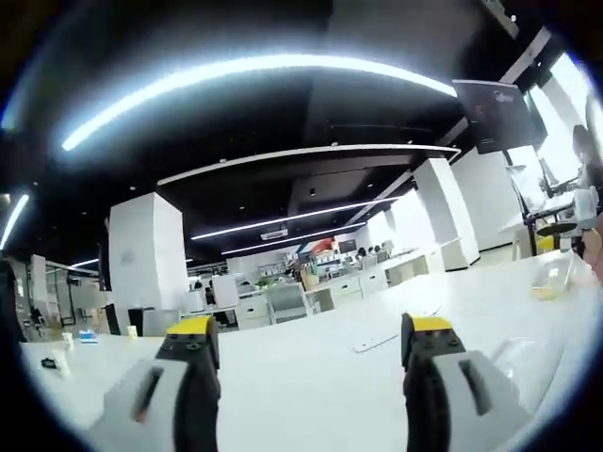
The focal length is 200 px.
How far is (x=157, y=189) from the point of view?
2544 mm

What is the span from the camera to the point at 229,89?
5.476 feet

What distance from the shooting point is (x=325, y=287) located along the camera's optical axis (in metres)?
2.38

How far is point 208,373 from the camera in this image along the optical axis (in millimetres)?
59

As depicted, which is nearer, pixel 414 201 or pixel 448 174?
pixel 448 174

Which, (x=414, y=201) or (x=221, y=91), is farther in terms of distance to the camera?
(x=414, y=201)

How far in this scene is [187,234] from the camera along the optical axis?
427.9cm

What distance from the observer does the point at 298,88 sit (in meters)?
1.93

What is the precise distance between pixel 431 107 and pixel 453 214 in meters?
2.25

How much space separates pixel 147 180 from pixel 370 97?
3.57m

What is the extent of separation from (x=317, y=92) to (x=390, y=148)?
6.424ft

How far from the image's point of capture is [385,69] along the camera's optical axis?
1.43 m

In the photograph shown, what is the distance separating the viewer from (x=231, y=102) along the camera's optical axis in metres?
1.84

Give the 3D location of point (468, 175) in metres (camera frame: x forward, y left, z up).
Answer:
(3.548, -3.949, 1.214)

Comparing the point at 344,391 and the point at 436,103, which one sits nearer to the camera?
the point at 344,391

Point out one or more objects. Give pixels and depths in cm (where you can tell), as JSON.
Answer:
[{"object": "curved ceiling light", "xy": [253, 66], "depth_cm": 123.2}, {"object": "thin flat strip", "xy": [382, 340], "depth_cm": 45.3}, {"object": "white pillar", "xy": [143, 264], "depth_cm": 207.3}, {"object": "small clear container", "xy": [549, 281]}]

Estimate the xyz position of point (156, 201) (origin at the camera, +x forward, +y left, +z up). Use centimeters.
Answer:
(244.7, 234.0, 36.5)

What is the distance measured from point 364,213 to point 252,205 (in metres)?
3.11
